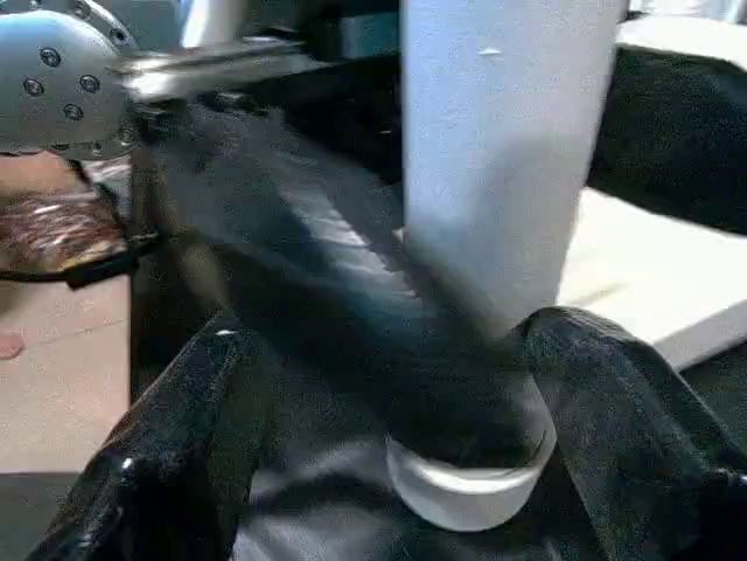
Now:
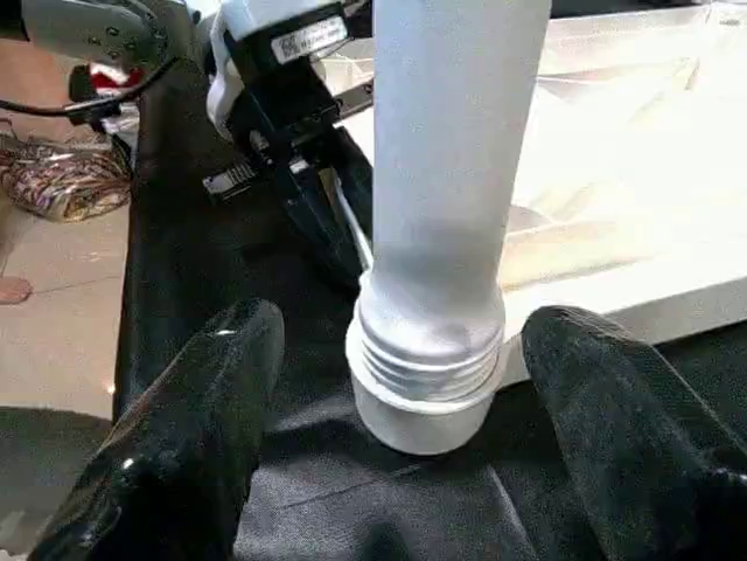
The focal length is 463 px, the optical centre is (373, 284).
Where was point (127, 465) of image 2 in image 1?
on the gripper
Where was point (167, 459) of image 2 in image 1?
on the gripper
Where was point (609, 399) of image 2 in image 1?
on the gripper
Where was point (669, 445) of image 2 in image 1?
on the gripper
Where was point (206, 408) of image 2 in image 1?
on the gripper
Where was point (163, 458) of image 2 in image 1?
on the gripper
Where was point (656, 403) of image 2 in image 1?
on the gripper
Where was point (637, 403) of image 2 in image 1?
on the gripper
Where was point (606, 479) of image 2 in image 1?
on the gripper
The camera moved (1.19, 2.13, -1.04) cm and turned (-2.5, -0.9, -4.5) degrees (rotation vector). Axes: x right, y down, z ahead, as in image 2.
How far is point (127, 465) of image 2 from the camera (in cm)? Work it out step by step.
In image 1: it moves with the camera, so can't triangulate
Depth by eye ≈ 5.6 cm
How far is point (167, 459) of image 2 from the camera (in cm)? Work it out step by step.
In image 1: it moves with the camera, so can't triangulate
Depth by eye ≈ 5.8 cm
